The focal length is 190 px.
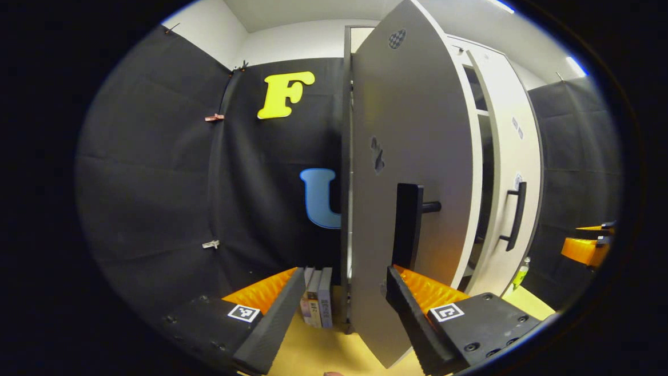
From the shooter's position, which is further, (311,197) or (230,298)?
(311,197)

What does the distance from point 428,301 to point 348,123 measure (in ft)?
1.164

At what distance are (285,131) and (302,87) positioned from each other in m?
0.319

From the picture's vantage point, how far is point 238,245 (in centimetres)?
87.5

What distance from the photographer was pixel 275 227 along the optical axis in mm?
932

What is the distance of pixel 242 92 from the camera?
85.5 cm

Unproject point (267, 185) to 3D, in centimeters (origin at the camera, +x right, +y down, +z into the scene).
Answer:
(-35.1, -1.2, 91.6)

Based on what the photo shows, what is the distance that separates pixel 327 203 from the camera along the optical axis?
960mm

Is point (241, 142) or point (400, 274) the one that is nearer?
point (400, 274)

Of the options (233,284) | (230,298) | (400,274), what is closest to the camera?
(230,298)

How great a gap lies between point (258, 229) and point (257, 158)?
0.430m

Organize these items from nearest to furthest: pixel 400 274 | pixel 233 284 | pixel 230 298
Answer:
pixel 230 298 < pixel 400 274 < pixel 233 284

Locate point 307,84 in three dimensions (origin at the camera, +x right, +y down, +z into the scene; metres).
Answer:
(-0.162, -0.675, 0.892)

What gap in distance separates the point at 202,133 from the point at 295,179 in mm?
591

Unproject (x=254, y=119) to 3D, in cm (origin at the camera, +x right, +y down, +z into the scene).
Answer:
(-44.5, -42.4, 87.8)

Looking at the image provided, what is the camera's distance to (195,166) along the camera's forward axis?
2.299ft

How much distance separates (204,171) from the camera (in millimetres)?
769

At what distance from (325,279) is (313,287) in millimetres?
69

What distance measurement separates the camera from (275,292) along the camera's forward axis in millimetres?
96

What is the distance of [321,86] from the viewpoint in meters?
0.899

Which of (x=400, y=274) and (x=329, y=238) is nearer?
(x=400, y=274)

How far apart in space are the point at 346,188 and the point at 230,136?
837mm

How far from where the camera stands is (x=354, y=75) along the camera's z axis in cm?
34.8
